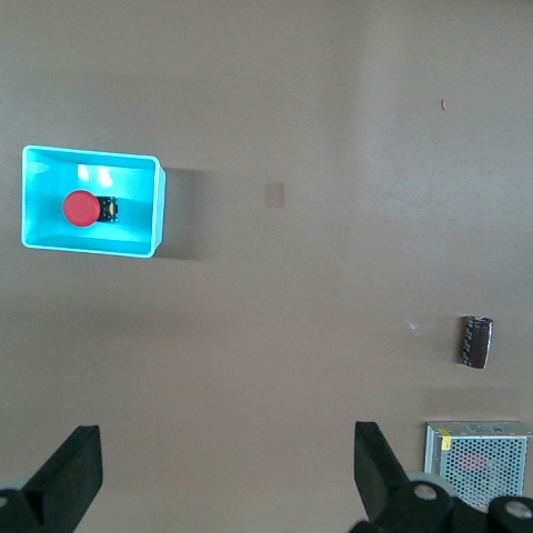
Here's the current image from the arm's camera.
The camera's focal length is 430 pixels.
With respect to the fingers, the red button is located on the left.
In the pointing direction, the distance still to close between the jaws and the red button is 29.6 cm.
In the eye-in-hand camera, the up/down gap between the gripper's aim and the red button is 10.1 cm up.
